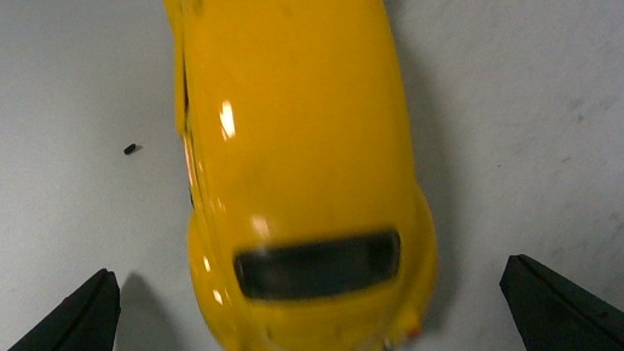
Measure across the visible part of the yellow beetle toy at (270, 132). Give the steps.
Actual size ≈ 4.0 cm
Endpoints: (184, 148), (407, 109)
Size in pixels = √((407 - 184)² + (148 - 109)²) = 226 px
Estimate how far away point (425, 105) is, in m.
0.118
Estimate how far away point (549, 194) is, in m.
0.113
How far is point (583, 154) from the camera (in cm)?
11.5
